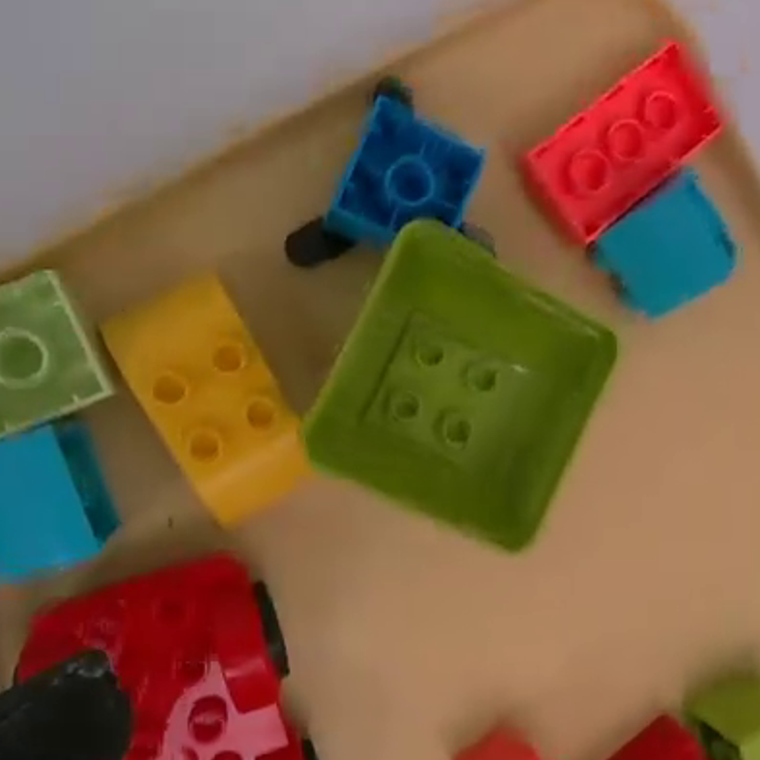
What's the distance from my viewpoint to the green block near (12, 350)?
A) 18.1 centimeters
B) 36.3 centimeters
A
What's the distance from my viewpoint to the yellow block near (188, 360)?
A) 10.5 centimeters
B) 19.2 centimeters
B
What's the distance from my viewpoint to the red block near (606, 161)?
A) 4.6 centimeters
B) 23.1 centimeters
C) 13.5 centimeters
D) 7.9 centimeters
B
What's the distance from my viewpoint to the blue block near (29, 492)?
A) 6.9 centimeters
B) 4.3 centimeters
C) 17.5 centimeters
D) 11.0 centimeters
C
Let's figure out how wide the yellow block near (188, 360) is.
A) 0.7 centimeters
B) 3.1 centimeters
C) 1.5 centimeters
B
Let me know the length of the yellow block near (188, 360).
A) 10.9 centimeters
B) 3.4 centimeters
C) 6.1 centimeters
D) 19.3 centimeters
C
